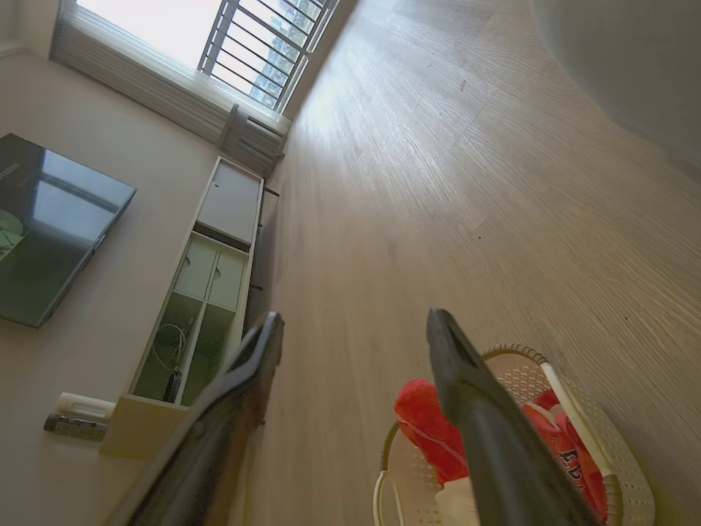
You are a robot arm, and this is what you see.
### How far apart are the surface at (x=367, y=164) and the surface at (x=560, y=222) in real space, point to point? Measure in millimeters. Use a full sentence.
The vector from the surface at (x=367, y=164) to the surface at (x=560, y=222) has a length of 956 mm.

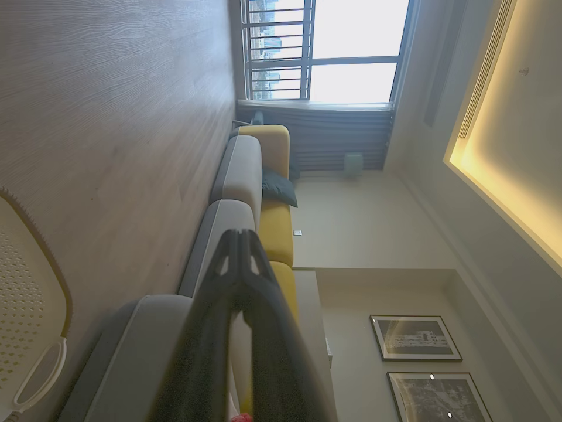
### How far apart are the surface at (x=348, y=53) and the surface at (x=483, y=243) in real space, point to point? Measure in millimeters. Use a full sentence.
The vector from the surface at (x=348, y=53) to the surface at (x=483, y=243) has a length of 2811 mm.

